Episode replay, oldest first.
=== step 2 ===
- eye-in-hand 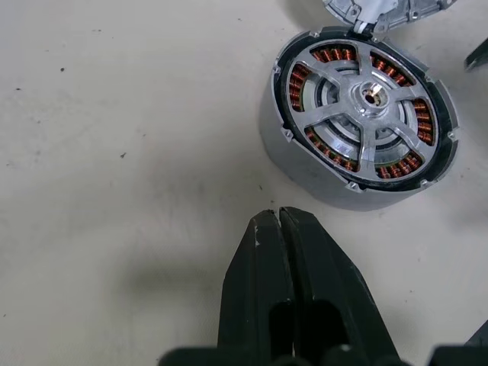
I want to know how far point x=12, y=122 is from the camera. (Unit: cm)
The z-distance from the camera to point x=12, y=122 is 12.8cm.
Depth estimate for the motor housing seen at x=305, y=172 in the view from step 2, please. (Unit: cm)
Relative to the camera, the motor housing seen at x=305, y=172 in the view from step 2 sits at a depth of 13.4cm.
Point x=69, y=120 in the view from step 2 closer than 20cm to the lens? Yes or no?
yes
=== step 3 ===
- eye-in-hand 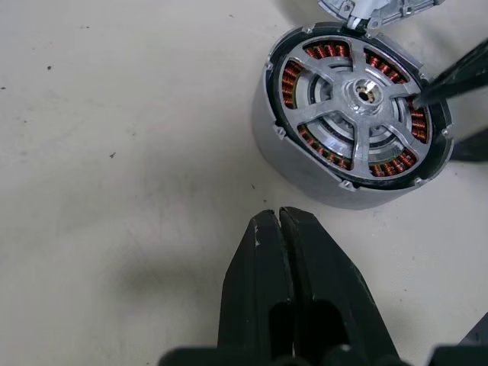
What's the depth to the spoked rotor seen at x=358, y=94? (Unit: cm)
The spoked rotor seen at x=358, y=94 has a depth from the camera of 14.1cm.
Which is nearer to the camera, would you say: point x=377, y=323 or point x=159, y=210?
Depth-wise, of point x=377, y=323 and point x=159, y=210, the nearer is point x=377, y=323.
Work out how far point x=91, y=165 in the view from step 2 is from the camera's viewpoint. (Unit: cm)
The camera is separated from point x=91, y=165 in the view from step 2 by 12.8cm.
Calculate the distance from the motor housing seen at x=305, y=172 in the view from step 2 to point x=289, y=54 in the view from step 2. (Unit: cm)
The motor housing seen at x=305, y=172 in the view from step 2 and point x=289, y=54 in the view from step 2 sit about 5.7cm from each other.
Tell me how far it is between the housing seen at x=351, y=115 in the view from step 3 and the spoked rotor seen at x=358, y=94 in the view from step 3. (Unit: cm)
The distance of the housing seen at x=351, y=115 in the view from step 3 from the spoked rotor seen at x=358, y=94 in the view from step 3 is about 1.3cm.
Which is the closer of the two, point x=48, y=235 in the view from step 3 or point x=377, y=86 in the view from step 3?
Depth-wise, of point x=48, y=235 in the view from step 3 and point x=377, y=86 in the view from step 3, the nearer is point x=48, y=235 in the view from step 3.
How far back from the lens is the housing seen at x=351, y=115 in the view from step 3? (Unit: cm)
The housing seen at x=351, y=115 in the view from step 3 has a depth from the camera of 13.7cm.
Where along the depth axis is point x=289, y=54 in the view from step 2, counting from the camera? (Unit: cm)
Point x=289, y=54 in the view from step 2 is at a depth of 14.1cm.
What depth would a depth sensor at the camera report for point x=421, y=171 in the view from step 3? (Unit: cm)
The scene depth at point x=421, y=171 in the view from step 3 is 13.9cm.
